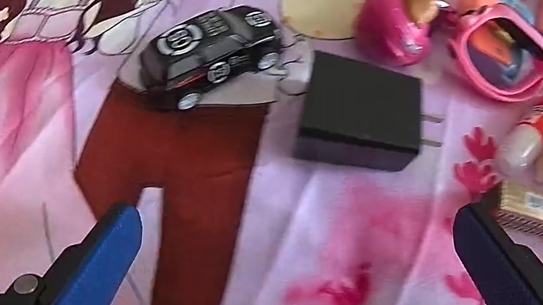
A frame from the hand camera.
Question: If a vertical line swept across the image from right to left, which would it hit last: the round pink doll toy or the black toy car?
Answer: The black toy car

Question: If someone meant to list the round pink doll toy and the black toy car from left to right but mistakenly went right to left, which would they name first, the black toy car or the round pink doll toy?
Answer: The round pink doll toy

